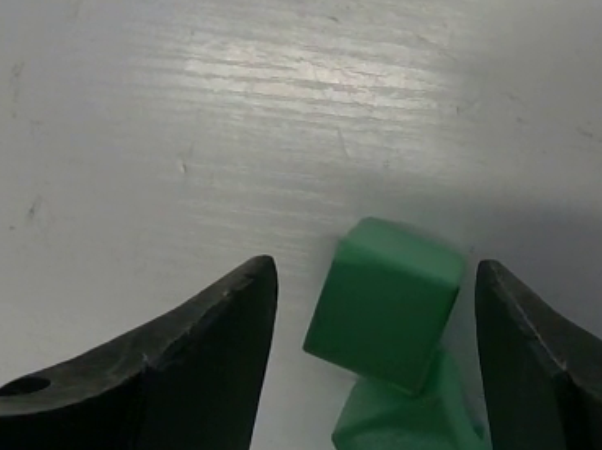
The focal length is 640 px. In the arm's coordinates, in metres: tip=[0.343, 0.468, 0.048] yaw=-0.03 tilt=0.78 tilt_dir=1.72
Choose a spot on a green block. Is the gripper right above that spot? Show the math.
Green block: at (384, 305)
Spot straight below the gripper: (372, 276)
Gap right in the image ≈ 0.004 m
Gap up in the image ≈ -0.006 m
Image right, in the arm's axes = (cos(yaw), sin(yaw)) = (cos(-0.03), sin(-0.03)) = (1.000, -0.030)
Image up, in the arm's axes = (-sin(yaw), cos(yaw)) = (0.030, 1.000)
Move = gap right · image right + gap up · image up = 0.004 · (1.000, -0.030) + (-0.006) · (0.030, 1.000) = (0.004, -0.006) m
Target = tip + move = (0.343, 0.468) + (0.004, -0.006) = (0.347, 0.462) m
Length of the move = √(0.004² + (-0.006)²) = 0.007 m
Lined up (within 0.02 m)? 0.007 < 0.02, so yes
